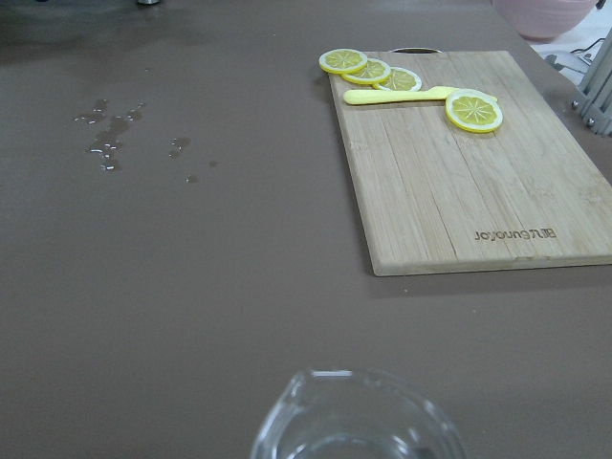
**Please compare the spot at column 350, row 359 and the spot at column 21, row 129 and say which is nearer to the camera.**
The spot at column 350, row 359.

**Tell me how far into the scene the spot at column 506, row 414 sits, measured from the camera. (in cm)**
28.5 centimeters.

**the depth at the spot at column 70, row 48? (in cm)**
56.0 centimeters.

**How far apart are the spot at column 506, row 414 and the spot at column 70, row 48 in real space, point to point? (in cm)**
61.8 centimeters.

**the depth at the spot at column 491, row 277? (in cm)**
35.6 centimeters.

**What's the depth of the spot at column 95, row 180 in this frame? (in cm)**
40.7 centimeters.

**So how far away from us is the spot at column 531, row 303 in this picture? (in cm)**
34.2 centimeters.

